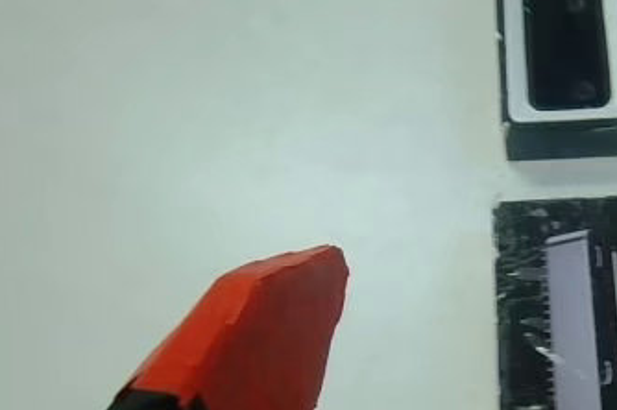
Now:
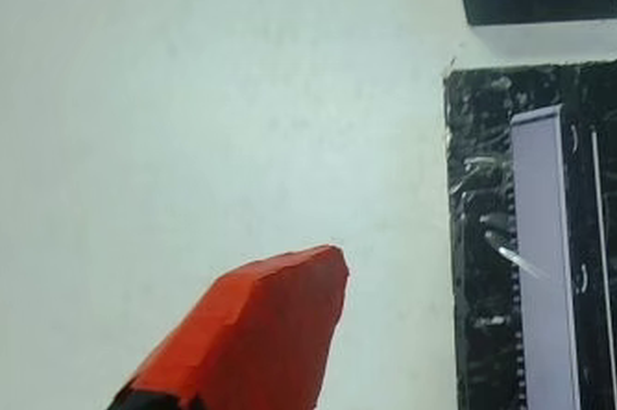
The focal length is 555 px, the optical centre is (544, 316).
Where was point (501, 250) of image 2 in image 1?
[538, 348]
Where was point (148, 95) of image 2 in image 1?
[241, 216]
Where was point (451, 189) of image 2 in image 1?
[497, 297]
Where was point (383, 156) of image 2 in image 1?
[436, 267]
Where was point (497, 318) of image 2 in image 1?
[535, 406]
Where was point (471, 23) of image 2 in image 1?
[513, 165]
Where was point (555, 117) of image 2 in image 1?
[583, 239]
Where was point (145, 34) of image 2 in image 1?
[240, 166]
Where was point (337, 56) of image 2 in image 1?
[399, 186]
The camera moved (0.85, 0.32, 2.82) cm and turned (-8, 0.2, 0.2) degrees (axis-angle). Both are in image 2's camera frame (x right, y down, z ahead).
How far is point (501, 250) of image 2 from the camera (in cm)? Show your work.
Same point in image 1: (538, 348)
Lens distortion: small
Without the rotation = (538, 348) rotated by (8, -0.2, -0.2) degrees = (536, 270)
Disparity in x = 536 - 501 = 35 px
Pixels from centre = 536 - 544 = -8 px
Depth = (focal length * move right - pixels from centre * move ahead) / disparity = (555 * 0.85 - (-8) * 2.82) / 35 = (471.75 - (-22.56)) / 35 = 494.31 / 35 = 14.1 cm
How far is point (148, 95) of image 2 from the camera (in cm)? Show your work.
Same point in image 1: (241, 216)
Lens distortion: small
Without the rotation = (241, 216) rotated by (8, -0.2, -0.2) degrees = (227, 134)
Disparity in x = 227 - 148 = 79 px
Pixels from centre = 227 - 544 = -317 px
Depth = (focal length * move right - pixels from centre * move ahead) / disparity = (555 * 0.85 - (-317) * 2.82) / 79 = (471.75 - (-893.94)) / 79 = 1365.69 / 79 = 17.3 cm
